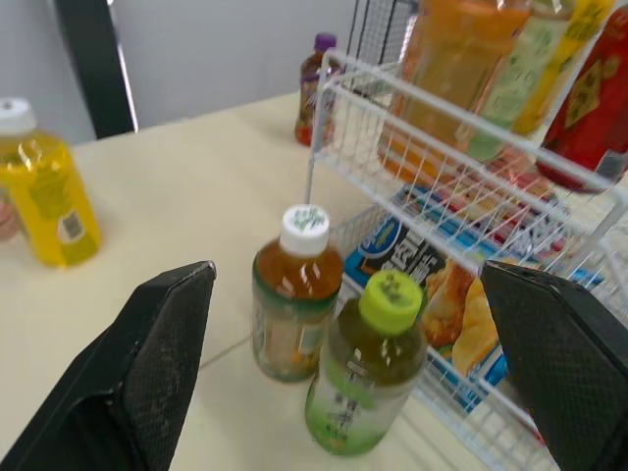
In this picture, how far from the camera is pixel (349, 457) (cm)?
~28.2 cm
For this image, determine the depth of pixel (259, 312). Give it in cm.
~27.1 cm
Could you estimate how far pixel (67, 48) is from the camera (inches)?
~23.8 in
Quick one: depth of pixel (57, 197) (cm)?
~33.0 cm
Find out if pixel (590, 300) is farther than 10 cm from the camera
no
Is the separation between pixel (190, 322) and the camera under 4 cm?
no
